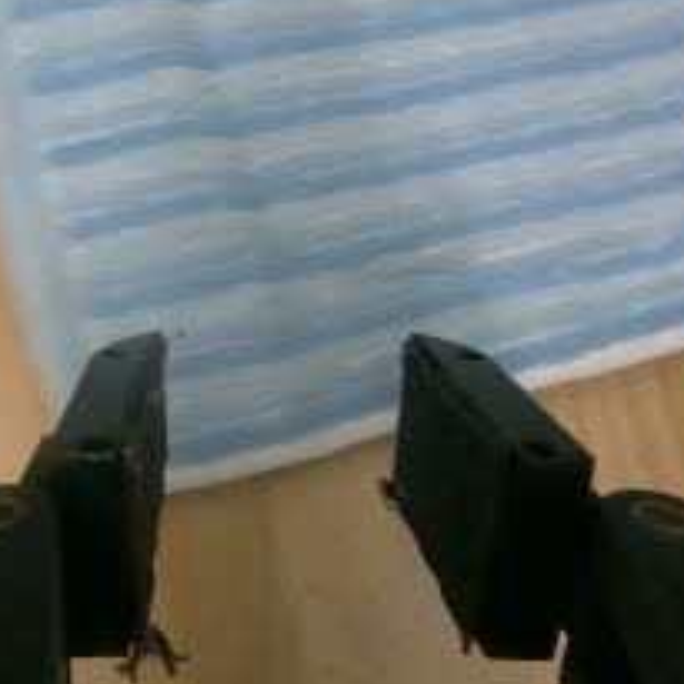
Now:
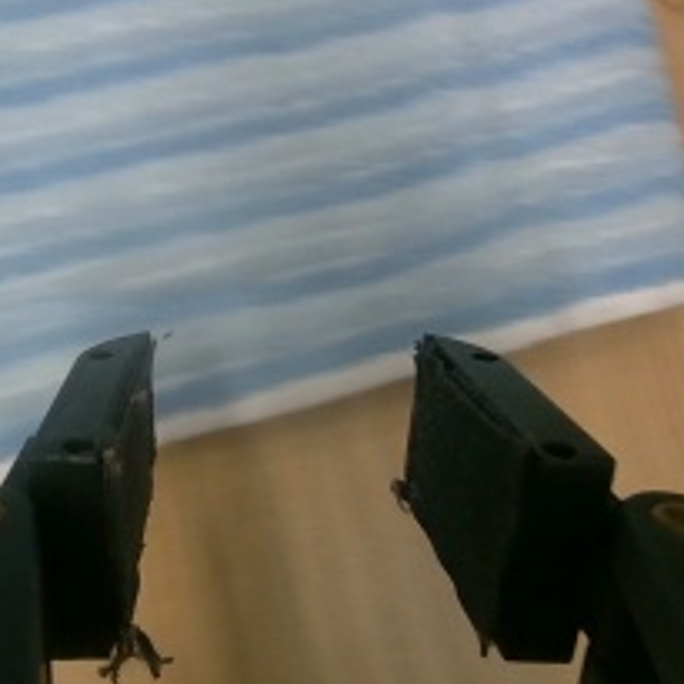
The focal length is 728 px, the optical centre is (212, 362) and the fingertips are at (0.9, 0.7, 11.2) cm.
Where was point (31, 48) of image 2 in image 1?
[391, 65]
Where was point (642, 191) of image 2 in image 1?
out of view
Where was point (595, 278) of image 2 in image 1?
out of view
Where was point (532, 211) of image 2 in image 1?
out of view
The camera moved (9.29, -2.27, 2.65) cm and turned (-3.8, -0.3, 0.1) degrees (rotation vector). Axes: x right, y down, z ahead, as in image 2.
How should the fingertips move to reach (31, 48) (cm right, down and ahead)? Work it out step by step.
Match in image 1: (391, 65)
Lens distortion: small
Without the rotation = (391, 65) rotated by (3.8, 0.3, -0.1) degrees = (400, 6)
Shift in x = 400 - 31 = 369 px
Pixels from centre = 400 - 212 = 188 px
Depth = (focal length * move right - pixels from centre * move ahead) / shift = (728 * 9.29 - 188 * 2.65) / 369 = (6763.12 - 498.2) / 369 = 6264.92 / 369 = 17.0 cm
Right of the camera = (x - centre x) * depth / focal length = (31 - 212) * 17.0 / 728 = -4.2 cm
Down from the camera = (y - centre y) * depth / focal length = (48 - 362) * 17.0 / 728 = -7.3 cm
Offset = (right, down, depth) - fingertips = (-4.2, -7.3, 17.0) - (0.9, 0.7, 11.2) = (-5.1, -8.0, 5.8) cm
Between the fingers? no
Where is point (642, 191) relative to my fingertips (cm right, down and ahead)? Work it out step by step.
Match in image 1: out of view, so can't triangulate
Depth by eye ~ 18.7 cm
Right of the camera ~ 11.2 cm
Down from the camera ~ -4.4 cm
Offset = (right, down, depth) - fingertips = (11.2, -4.4, 18.7) - (0.9, 0.7, 11.2) = (10.3, -5.1, 7.5) cm
Between the fingers? no
